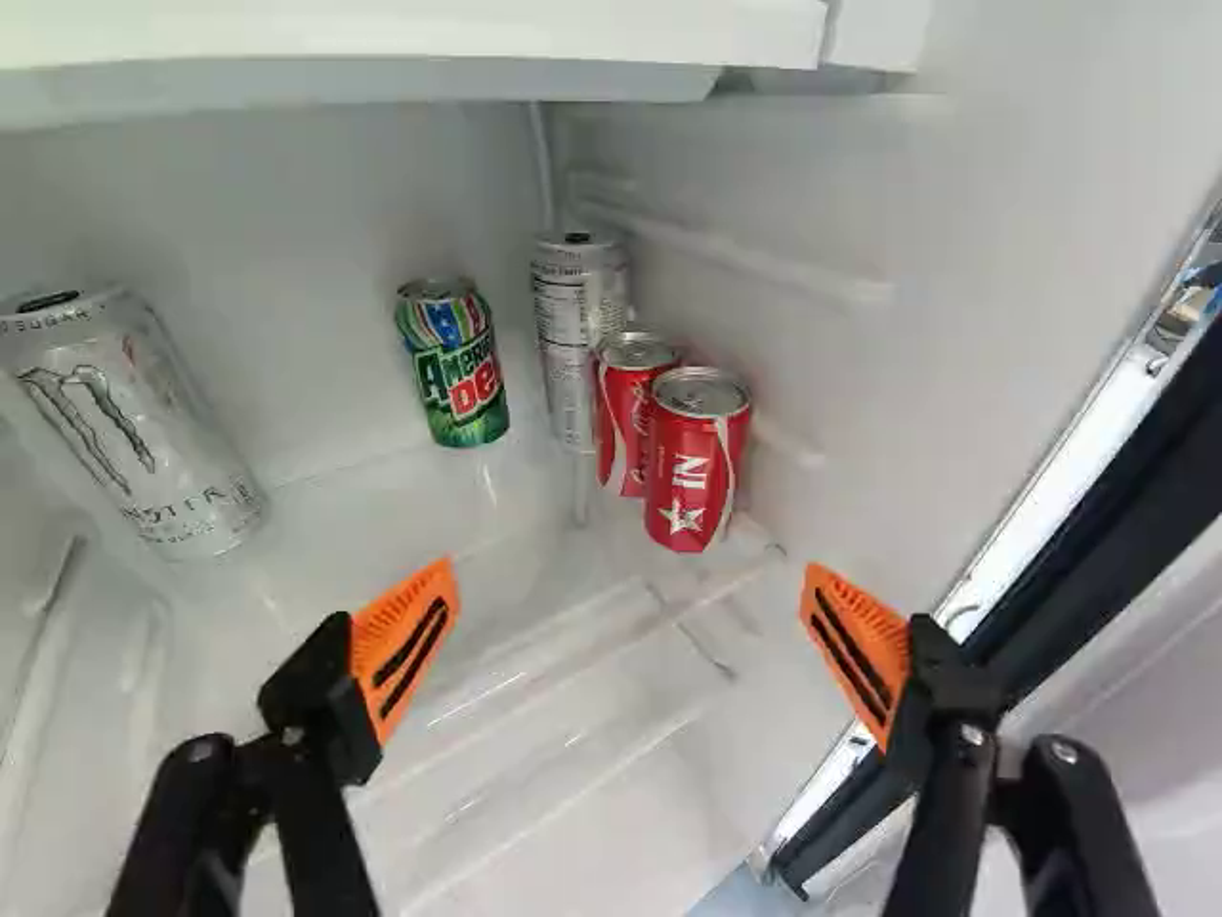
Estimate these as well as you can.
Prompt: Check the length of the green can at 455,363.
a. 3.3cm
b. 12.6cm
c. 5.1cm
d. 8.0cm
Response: b

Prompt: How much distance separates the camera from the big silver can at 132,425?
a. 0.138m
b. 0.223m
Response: b

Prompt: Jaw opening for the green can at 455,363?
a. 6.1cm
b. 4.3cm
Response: a

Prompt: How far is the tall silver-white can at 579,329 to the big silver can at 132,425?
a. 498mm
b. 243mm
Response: b

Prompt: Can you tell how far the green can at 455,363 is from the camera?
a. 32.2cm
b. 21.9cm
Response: a

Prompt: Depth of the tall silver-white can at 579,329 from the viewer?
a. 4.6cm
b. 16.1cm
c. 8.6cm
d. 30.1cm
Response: d

